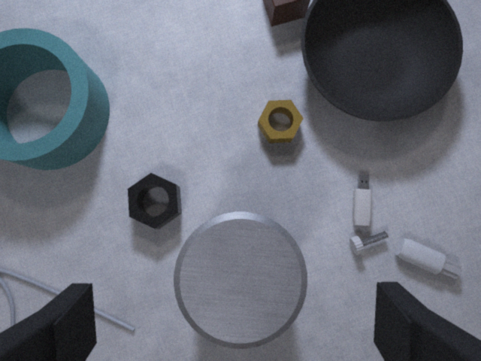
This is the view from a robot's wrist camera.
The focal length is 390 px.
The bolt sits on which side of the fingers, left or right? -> right
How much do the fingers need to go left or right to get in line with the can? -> right: 0.002 metres
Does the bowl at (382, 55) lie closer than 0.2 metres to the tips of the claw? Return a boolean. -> false
